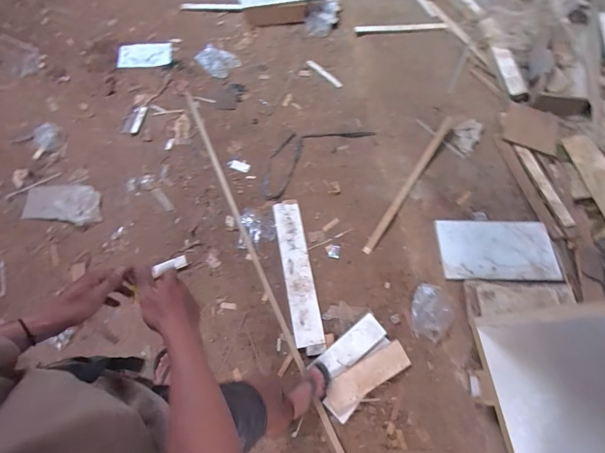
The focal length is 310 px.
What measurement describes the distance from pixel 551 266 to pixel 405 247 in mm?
661

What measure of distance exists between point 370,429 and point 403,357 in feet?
1.009

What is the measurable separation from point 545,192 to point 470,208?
398 millimetres

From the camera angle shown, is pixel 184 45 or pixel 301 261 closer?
pixel 301 261

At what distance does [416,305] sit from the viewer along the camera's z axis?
1.392m

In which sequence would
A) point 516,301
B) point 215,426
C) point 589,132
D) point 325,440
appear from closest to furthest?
point 215,426
point 325,440
point 516,301
point 589,132

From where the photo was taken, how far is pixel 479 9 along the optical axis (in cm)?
211.0

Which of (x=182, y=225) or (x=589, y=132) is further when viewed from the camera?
(x=589, y=132)

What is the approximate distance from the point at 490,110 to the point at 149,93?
1.949 m

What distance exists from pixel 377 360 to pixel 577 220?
1.253m

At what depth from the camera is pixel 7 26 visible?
6.285ft

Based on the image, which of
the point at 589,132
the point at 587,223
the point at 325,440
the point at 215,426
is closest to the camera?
the point at 215,426

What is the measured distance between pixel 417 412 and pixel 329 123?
147.6 cm

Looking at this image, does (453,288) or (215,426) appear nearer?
(215,426)

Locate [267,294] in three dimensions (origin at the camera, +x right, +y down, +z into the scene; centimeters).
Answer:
(-15.7, 30.5, 140.9)

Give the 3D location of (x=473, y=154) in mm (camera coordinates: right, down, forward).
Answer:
(931, -393, 1711)

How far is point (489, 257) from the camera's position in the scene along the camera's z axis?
4.814 feet

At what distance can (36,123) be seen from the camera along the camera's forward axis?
5.450ft

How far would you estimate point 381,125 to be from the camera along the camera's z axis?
5.875ft

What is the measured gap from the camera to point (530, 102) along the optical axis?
72.35 inches

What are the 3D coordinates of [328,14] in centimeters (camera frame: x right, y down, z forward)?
(16.4, -134.4, 198.3)

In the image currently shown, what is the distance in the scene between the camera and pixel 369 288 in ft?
4.758

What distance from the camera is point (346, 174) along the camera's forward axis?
1.682m
